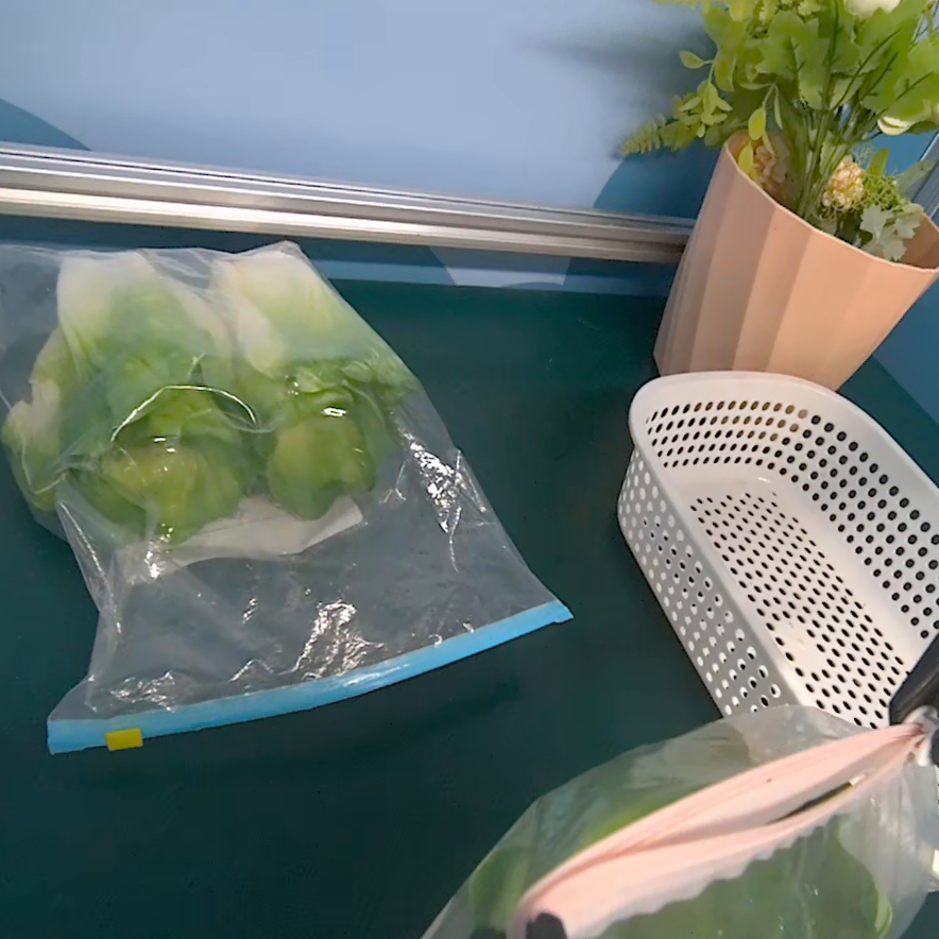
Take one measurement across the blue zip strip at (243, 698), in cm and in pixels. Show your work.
Actual size ~ 22.5 cm
Edges: (48, 744), (534, 630)
Size in the image = sqrt((534 - 48)**2 + (744 - 630)**2) = 499 px
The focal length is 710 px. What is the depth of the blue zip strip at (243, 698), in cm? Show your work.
Distance = focal length * actual size / size in the image = 710 * 22.5 / 499 = 32.0 cm
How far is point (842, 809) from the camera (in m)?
0.150
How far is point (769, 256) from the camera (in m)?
0.512
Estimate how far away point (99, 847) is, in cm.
30.0
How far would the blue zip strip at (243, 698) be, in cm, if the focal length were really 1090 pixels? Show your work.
Distance = focal length * actual size / size in the image = 1090 * 22.5 / 499 = 49.1 cm
